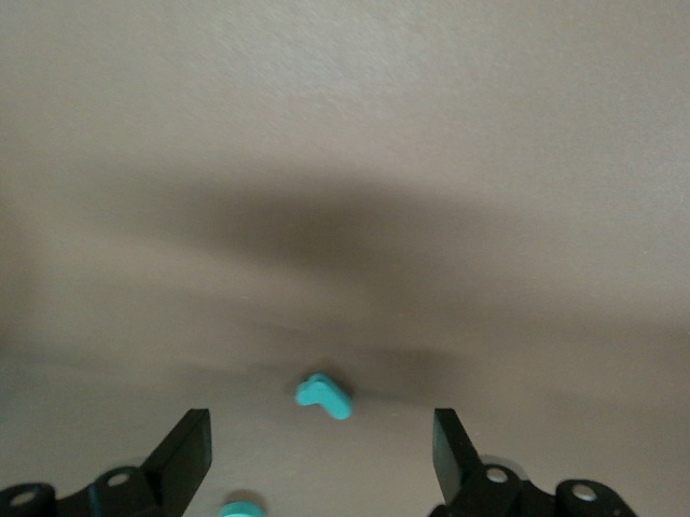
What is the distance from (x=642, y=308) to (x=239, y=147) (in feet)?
0.650

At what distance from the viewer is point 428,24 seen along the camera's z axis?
15.7 cm

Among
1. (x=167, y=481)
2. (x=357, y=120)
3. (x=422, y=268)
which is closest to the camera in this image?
(x=167, y=481)

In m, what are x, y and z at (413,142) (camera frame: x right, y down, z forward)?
(0.026, -0.049, 0.170)

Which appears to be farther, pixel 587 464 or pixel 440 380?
pixel 587 464

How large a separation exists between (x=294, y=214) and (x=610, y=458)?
0.213 meters

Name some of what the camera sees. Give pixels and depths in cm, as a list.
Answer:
- small teal letter [323,396]: 19.9 cm

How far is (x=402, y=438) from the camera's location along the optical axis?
21.5cm

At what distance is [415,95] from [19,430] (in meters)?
0.246

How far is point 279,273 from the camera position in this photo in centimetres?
18.5

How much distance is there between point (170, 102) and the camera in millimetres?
162

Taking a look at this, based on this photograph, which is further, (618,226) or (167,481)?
(618,226)

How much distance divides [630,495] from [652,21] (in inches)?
9.45

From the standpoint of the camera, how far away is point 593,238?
0.185 metres

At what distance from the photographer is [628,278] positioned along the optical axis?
0.630 ft

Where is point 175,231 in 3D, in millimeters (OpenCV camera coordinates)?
(-74, -14, 178)

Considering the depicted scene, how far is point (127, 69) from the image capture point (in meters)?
0.158

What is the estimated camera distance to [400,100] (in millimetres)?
165
